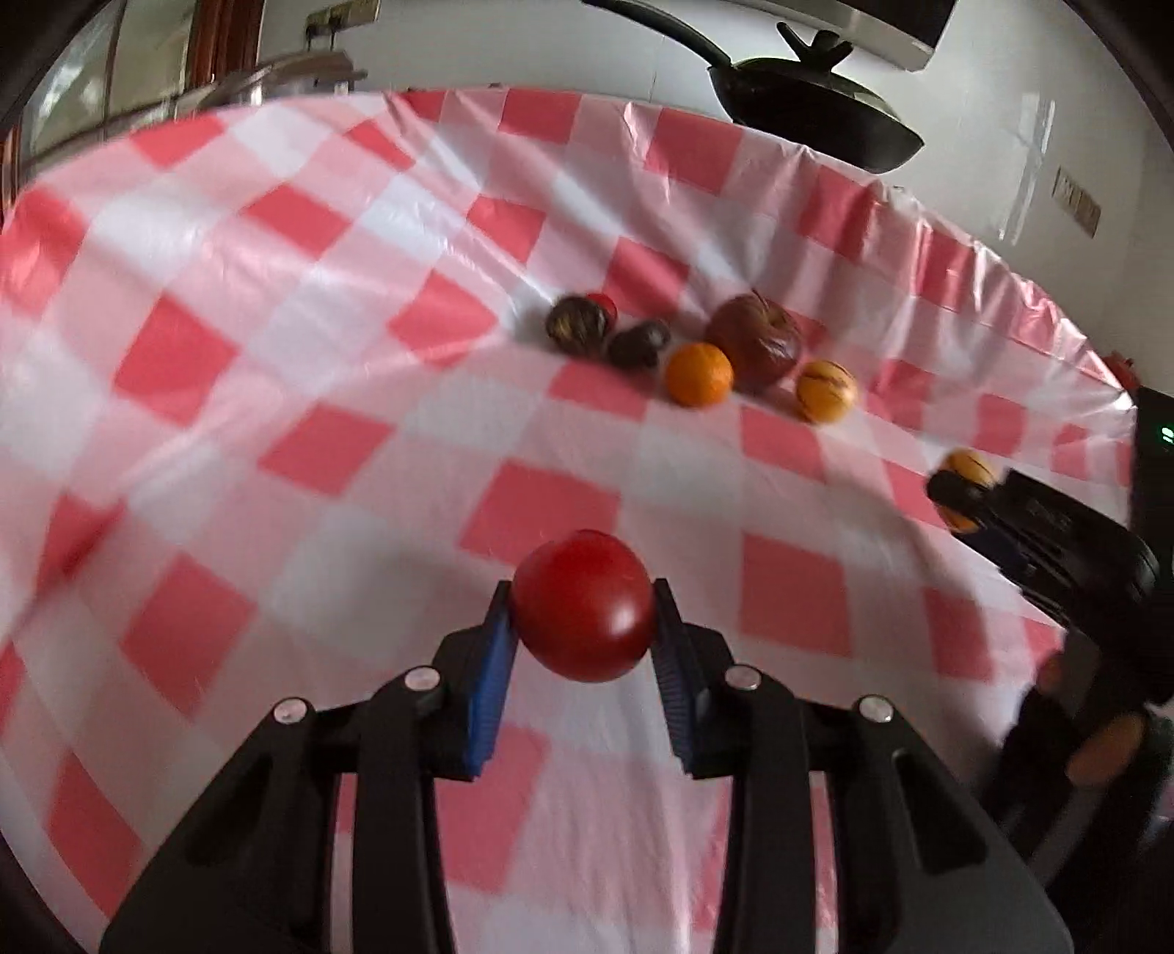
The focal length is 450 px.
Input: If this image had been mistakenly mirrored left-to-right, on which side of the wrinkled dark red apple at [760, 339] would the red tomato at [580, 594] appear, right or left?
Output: right
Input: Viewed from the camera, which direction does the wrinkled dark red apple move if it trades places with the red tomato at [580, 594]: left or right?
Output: left
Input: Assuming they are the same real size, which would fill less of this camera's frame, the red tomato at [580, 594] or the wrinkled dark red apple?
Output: the wrinkled dark red apple
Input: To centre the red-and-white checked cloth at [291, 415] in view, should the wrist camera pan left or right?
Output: left
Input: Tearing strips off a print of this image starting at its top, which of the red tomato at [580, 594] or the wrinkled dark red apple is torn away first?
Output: the wrinkled dark red apple
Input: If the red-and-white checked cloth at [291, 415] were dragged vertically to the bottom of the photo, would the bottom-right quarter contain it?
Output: no
